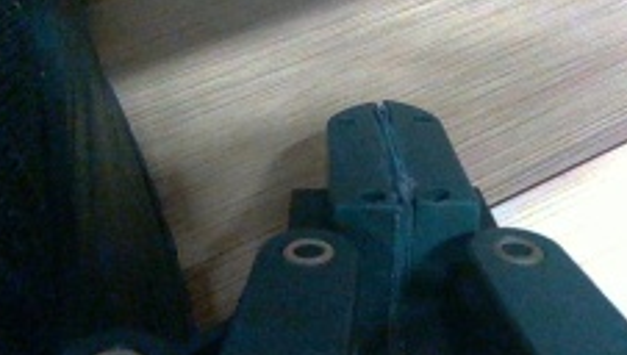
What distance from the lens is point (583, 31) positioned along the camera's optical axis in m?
0.13

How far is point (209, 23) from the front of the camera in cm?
13.4

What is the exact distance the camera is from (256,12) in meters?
0.14

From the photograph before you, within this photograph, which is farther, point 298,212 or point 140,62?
point 140,62

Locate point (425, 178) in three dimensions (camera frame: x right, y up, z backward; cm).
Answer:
(1.5, 0.0, -8.0)

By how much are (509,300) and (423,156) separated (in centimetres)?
2.7

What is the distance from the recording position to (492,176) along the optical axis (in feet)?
0.38

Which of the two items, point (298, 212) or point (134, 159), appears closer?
point (298, 212)

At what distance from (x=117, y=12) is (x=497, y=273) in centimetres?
10.6

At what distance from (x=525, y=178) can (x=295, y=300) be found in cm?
7.0

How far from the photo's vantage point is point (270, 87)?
0.13m

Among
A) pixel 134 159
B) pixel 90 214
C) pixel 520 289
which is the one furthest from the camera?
pixel 134 159

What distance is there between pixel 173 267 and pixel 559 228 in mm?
70

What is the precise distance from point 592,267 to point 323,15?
7.6 centimetres

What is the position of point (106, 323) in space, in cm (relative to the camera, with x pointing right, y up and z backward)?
(-2.7, -1.9, -8.1)

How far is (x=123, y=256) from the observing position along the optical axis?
0.282ft

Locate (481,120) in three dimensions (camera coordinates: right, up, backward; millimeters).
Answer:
(34, 12, -122)

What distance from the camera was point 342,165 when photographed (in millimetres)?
84

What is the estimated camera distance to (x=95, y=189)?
8.7 centimetres

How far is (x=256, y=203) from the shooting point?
0.12 metres

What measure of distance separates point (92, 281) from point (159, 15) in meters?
0.07

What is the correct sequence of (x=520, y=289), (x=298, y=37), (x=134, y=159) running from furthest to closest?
(x=298, y=37) > (x=134, y=159) > (x=520, y=289)

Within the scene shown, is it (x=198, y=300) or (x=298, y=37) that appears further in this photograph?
(x=298, y=37)
